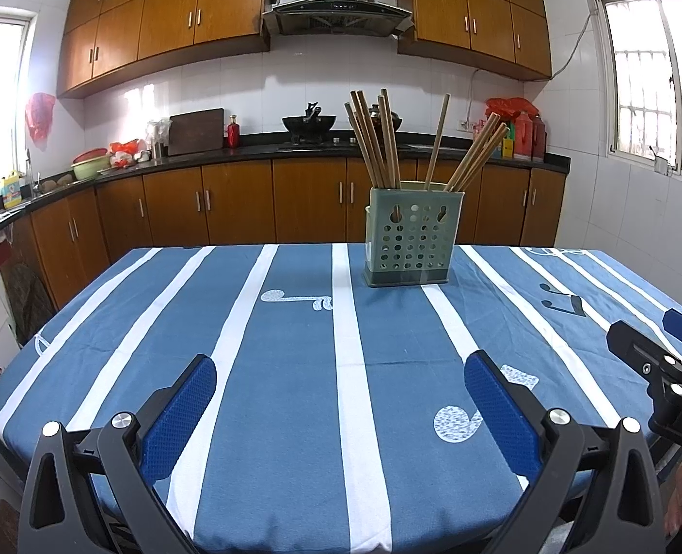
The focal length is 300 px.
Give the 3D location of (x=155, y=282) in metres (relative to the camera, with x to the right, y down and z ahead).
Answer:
(-0.306, 0.011, 0.428)

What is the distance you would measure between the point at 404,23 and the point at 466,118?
2.875 feet

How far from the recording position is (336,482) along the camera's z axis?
0.176m

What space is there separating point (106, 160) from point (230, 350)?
2.169 meters

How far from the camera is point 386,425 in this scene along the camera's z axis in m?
0.223

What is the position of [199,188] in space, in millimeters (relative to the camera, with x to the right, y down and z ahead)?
(-743, -460, 1405)

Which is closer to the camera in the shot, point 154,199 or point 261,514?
point 261,514

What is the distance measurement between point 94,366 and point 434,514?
0.362m

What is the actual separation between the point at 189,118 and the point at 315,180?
1.097m

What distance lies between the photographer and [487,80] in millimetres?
1755

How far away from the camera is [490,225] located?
5.523 ft

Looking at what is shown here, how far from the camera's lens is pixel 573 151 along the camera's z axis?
4.768 ft

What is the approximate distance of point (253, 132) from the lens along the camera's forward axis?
1.810 meters

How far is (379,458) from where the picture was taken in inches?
7.67

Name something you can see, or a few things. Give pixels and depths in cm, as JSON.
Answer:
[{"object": "black counter", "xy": [245, 151], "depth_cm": 150.1}, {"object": "wok", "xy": [308, 124], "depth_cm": 148.8}, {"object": "blue cloth", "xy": [293, 342], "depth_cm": 31.9}, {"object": "green perforated utensil holder", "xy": [410, 238], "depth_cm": 40.9}]

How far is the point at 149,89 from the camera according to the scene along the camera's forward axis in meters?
1.539

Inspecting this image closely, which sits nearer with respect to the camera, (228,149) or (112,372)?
(112,372)

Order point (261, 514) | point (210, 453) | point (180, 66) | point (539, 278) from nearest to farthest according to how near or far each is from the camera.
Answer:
1. point (261, 514)
2. point (210, 453)
3. point (539, 278)
4. point (180, 66)
